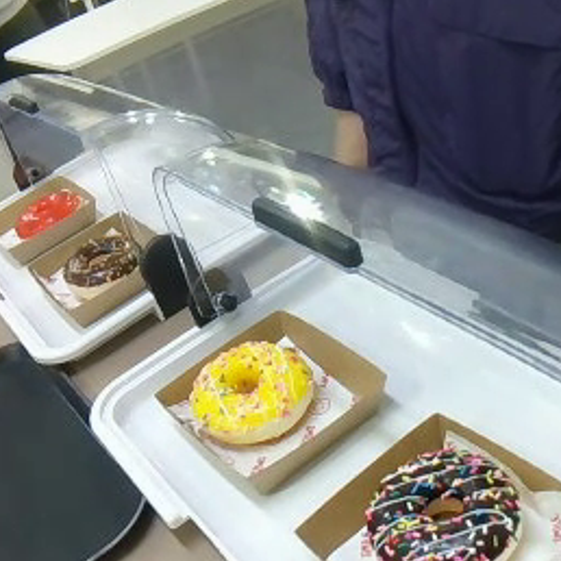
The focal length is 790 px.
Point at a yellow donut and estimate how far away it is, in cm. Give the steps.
Pixel: (251, 396)
Edge pixels: (192, 393), (312, 393)
Apparent size = 312 - 192 = 120 px
Actual size ≈ 8.9 cm
Depth = focal length · actual size / apparent size = 790 · 8.9 / 120 = 58.6 cm
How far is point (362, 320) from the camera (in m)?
0.655
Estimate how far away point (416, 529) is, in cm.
45.7
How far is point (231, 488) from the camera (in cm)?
57.0
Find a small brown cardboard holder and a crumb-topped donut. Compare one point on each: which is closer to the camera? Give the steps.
Small brown cardboard holder: pixel (264, 466), depth ≈ 53.6 cm
Crumb-topped donut: pixel (442, 516), depth ≈ 45.8 cm
Compare the depths: 45.8 < 53.6
Answer: crumb-topped donut
